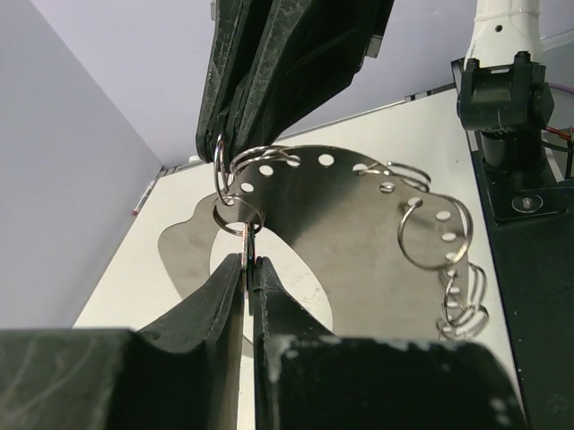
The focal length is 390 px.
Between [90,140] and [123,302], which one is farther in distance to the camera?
[90,140]

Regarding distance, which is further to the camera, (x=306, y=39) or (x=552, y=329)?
(x=552, y=329)

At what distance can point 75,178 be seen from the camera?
80.7 cm

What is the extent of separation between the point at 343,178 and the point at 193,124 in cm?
88.6

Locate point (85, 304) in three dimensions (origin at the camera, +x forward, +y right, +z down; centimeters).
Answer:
(74.9, -40.4, 17.9)

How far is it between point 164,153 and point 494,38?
0.823m

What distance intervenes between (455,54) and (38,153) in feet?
2.657

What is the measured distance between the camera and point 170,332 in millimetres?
74

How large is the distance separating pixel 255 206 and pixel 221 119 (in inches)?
1.17

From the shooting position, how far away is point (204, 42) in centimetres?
78.3

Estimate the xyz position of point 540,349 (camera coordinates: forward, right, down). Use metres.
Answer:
(0.358, 0.227, 0.121)

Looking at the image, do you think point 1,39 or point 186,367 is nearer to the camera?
point 186,367

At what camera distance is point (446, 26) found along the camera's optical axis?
26.87 inches

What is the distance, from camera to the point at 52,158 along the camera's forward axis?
0.764 meters

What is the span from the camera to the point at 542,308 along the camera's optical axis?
1.250ft

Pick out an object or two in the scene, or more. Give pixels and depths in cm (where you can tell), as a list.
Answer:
- curved steel plate (352,225): 12.2 cm
- small ring (235,216)

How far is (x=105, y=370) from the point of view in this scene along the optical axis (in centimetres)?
3.1

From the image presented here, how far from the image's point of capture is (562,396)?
0.329m
